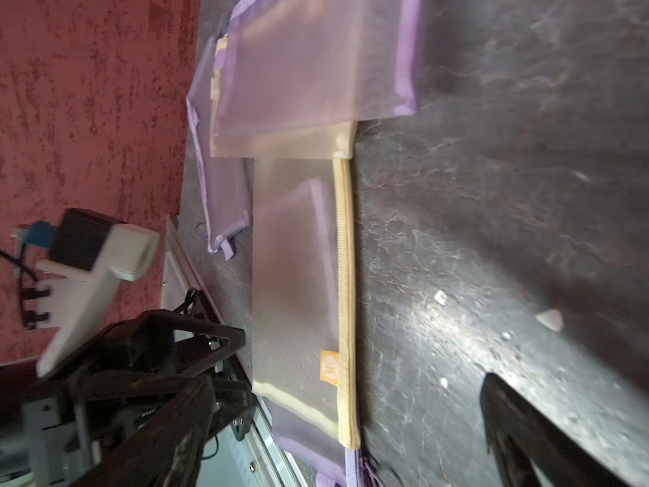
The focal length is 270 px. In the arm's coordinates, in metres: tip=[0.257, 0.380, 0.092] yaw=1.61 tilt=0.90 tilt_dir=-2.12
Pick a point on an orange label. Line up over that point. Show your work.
Orange label: at (329, 366)
Going straight down, the gripper lands at: (447, 337)
Offset right in the picture ≈ -0.079 m
Offset up in the picture ≈ -0.036 m
Picture right, in the arm's axes = (cos(yaw), sin(yaw)) = (cos(1.61), sin(1.61)) = (-0.039, 0.999)
Picture up, in the arm's axes = (-sin(yaw), cos(yaw)) = (-0.999, -0.039)
Move = offset right × picture right + offset up × picture up = -0.079 × (-0.039, 0.999) + (-0.036) × (-0.999, -0.039) = (0.039, -0.078) m
New position = tip + move = (0.257, 0.380) + (0.039, -0.078) = (0.296, 0.302) m
Distance to move = √(0.039² + (-0.078)²) = 0.087 m
Lined up to begin with (within 0.02 m)? 0.087 ≥ 0.02, so no
